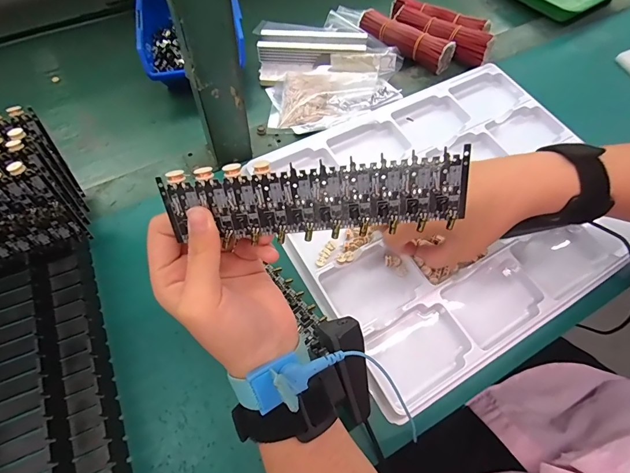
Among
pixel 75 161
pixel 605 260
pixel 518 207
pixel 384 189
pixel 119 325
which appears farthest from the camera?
pixel 75 161

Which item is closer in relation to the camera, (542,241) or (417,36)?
(542,241)

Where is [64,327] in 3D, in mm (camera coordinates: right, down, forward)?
(-211, 77, 307)

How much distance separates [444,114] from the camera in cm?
44.7

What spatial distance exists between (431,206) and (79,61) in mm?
523

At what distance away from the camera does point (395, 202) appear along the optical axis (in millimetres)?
197

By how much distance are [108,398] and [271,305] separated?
0.164 meters

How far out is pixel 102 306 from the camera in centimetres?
31.5

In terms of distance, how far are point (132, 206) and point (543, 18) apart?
0.635 meters

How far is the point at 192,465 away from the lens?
0.886 feet

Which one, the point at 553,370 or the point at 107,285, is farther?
the point at 553,370

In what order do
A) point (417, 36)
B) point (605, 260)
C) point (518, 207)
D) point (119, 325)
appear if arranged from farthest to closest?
point (417, 36) > point (605, 260) > point (119, 325) > point (518, 207)

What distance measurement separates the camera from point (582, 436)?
33.5 centimetres

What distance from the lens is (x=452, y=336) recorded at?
12.76 inches

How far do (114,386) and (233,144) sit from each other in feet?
0.797

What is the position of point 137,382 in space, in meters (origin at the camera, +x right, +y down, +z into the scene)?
(-0.143, 0.118, 0.293)

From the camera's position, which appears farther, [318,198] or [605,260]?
[605,260]

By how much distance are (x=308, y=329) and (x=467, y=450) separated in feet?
0.838

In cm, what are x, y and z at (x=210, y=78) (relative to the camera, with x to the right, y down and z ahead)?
(-8.6, -13.0, 30.0)

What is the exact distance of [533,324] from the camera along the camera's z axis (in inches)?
12.79

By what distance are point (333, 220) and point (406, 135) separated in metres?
0.261

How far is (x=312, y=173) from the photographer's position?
0.628 feet

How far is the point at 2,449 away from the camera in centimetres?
26.6
